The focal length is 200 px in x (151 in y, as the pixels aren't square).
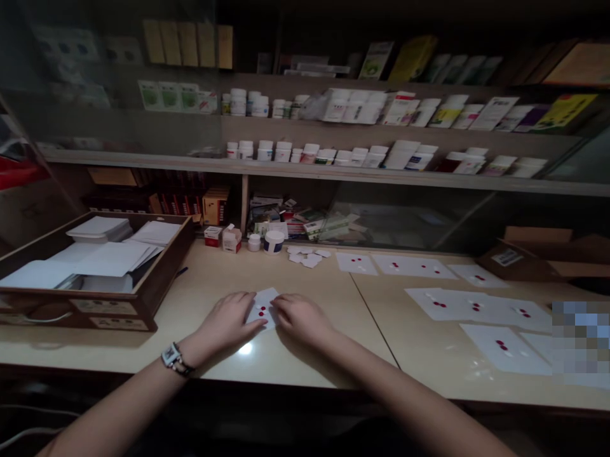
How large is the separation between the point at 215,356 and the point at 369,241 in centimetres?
59.9

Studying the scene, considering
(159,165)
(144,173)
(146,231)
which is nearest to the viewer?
(159,165)

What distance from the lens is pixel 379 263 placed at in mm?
664

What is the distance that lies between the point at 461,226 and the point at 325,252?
0.502 metres

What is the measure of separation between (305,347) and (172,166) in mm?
548

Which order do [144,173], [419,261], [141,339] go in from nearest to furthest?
[141,339], [144,173], [419,261]

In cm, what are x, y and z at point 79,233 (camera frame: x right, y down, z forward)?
(-56.3, 1.7, 38.0)

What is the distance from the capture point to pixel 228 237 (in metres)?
0.518

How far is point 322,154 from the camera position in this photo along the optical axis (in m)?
0.492

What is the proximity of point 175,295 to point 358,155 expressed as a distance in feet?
1.991

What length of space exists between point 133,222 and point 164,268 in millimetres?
279

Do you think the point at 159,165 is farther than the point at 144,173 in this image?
No

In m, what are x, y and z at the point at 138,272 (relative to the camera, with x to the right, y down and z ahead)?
(-0.330, 0.120, 0.334)

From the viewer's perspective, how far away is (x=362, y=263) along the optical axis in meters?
0.646

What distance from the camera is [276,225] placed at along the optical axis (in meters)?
0.663

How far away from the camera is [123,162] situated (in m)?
0.377

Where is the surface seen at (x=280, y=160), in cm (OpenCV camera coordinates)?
(-6.3, -21.9, 48.7)

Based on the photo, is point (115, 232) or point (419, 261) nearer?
point (115, 232)

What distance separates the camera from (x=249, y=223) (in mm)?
672

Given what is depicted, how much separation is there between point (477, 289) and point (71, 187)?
1.156 metres

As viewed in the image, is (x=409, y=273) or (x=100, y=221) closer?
(x=100, y=221)

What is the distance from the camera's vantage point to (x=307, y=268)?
0.569 meters

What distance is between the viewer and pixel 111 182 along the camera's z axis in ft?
1.601
